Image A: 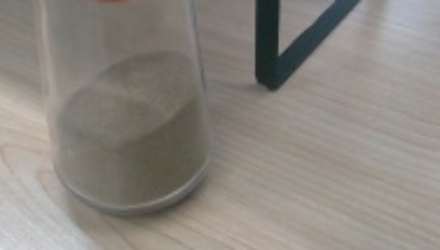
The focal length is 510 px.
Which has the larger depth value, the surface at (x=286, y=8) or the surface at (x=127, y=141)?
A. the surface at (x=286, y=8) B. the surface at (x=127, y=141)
A. the surface at (x=286, y=8)
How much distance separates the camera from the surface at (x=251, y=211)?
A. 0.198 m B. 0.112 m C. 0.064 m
A. 0.198 m
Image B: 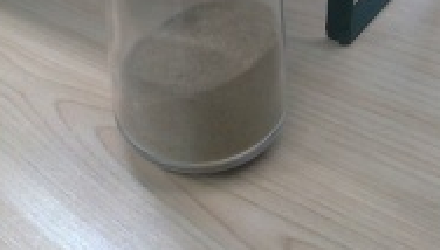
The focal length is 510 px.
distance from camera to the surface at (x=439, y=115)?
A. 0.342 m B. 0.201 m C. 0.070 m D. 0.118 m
B. 0.201 m
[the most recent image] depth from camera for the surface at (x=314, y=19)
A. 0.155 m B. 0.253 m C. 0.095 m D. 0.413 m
B. 0.253 m
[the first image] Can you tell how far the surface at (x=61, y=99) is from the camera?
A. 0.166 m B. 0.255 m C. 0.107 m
A. 0.166 m
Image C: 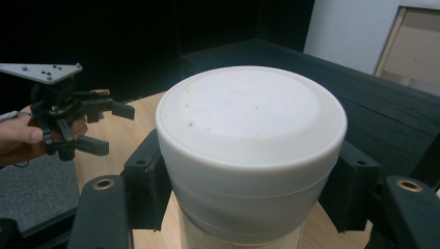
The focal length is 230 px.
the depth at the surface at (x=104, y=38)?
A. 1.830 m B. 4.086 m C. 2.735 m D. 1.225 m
D. 1.225 m
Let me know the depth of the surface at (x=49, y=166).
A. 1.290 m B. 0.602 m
A. 1.290 m
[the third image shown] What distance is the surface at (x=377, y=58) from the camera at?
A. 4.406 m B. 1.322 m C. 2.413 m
B. 1.322 m
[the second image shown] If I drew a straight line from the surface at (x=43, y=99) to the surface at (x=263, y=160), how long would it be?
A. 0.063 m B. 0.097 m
B. 0.097 m
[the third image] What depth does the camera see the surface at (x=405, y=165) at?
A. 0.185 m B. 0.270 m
B. 0.270 m
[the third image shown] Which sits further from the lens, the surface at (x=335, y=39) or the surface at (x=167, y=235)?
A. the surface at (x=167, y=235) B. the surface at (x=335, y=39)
B. the surface at (x=335, y=39)
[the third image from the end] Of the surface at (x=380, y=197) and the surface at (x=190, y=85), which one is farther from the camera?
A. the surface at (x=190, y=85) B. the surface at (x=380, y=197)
B. the surface at (x=380, y=197)
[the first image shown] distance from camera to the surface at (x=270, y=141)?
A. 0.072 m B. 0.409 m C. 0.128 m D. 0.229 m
D. 0.229 m
